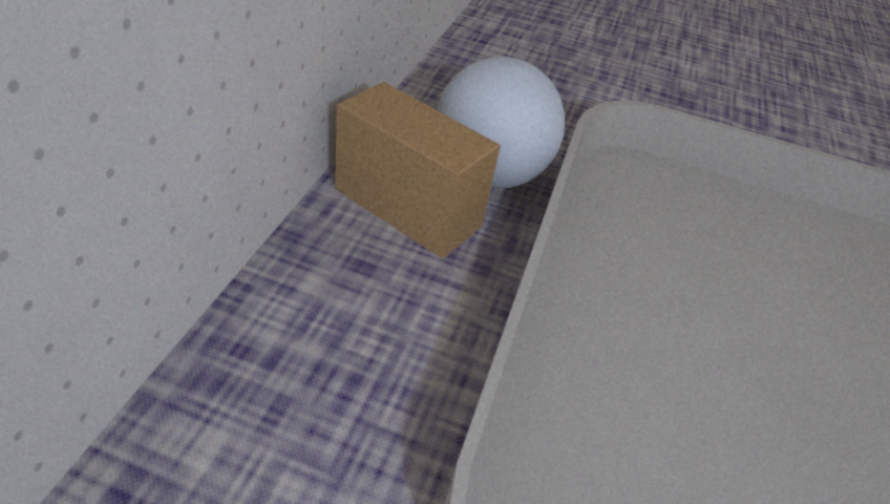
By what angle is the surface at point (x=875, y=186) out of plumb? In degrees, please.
0 degrees.
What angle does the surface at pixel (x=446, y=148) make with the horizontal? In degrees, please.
0 degrees.
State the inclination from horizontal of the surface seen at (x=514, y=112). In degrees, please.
50 degrees.
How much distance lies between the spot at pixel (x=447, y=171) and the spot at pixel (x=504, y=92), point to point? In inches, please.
2 in.
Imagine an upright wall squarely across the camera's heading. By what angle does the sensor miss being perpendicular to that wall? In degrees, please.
46 degrees.
